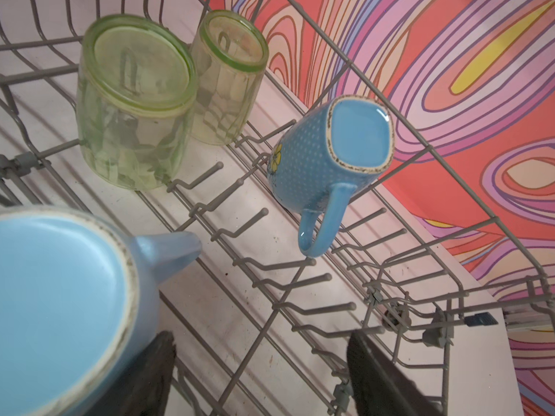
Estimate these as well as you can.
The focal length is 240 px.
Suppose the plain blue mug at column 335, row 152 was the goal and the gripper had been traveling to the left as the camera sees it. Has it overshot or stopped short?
overshot
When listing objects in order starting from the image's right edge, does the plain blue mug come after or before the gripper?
before
